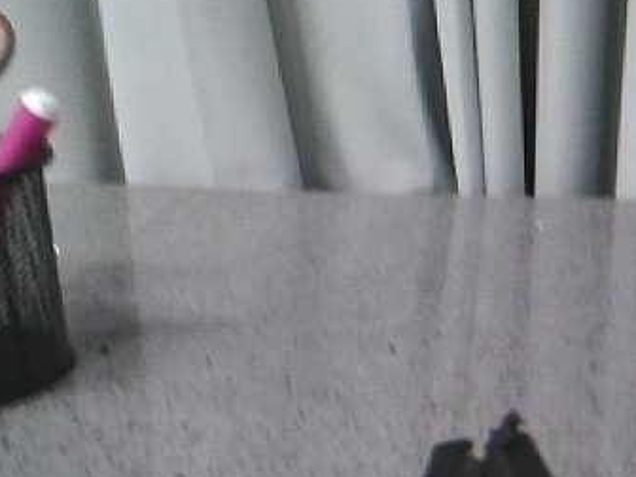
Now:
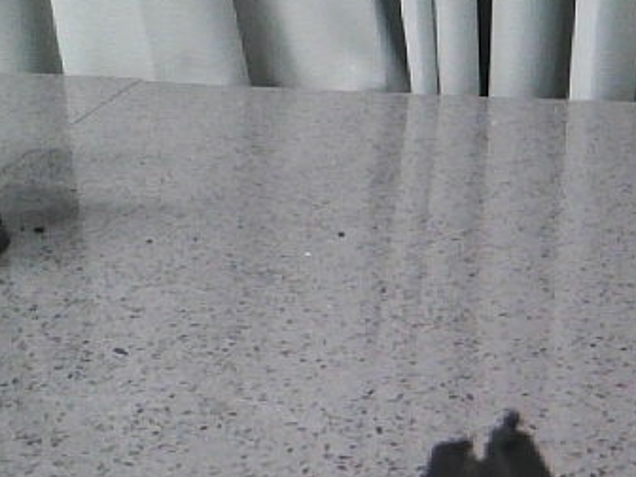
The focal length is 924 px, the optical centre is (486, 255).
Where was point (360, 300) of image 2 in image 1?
[411, 419]
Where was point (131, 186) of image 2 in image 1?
[190, 300]
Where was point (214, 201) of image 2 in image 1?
[270, 314]
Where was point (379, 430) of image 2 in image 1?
out of view
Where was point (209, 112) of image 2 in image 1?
[264, 220]
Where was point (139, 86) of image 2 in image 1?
[197, 193]
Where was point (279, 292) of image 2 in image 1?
[332, 412]
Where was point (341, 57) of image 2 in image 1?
[390, 160]
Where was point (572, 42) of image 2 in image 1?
[615, 142]
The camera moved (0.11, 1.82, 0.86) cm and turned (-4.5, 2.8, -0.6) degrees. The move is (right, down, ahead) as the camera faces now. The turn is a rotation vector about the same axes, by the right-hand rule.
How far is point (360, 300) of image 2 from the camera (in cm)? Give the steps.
In image 1: (411, 419)
Lens distortion: small
Corrected for the turn = (411, 419) rotated by (4.5, -2.8, 0.6) degrees = (365, 345)
Parallax in y = 345 - 300 = 45 px
Pixels from centre = 345 - 255 = 90 px
Depth = (focal length * move down - pixels from centre * move ahead) / parallax = (924 * 1.82 - 90 * 0.86) / 45 = (1681.68 - 77.4) / 45 = 1604.28 / 45 = 35.7 cm
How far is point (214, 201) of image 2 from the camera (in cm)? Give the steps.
In image 1: (270, 314)
Lens distortion: small
Corrected for the turn = (270, 314) rotated by (4.5, -2.8, 0.6) degrees = (222, 239)
Parallax in y = 239 - 201 = 38 px
Pixels from centre = 239 - 255 = -16 px
Depth = (focal length * move down - pixels from centre * move ahead) / parallax = (924 * 1.82 - (-16) * 0.86) / 38 = (1681.68 - (-13.76)) / 38 = 1695.44 / 38 = 44.6 cm
